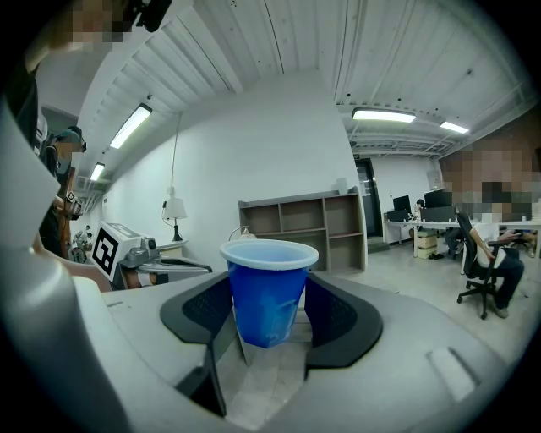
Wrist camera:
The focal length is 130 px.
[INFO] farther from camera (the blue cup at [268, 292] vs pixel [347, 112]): Pixel [347, 112].
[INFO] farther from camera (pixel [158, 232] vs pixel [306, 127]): Pixel [158, 232].
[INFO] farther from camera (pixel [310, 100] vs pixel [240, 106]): Pixel [240, 106].
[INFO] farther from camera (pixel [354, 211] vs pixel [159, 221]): Pixel [159, 221].
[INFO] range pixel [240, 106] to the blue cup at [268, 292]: 1721 mm.
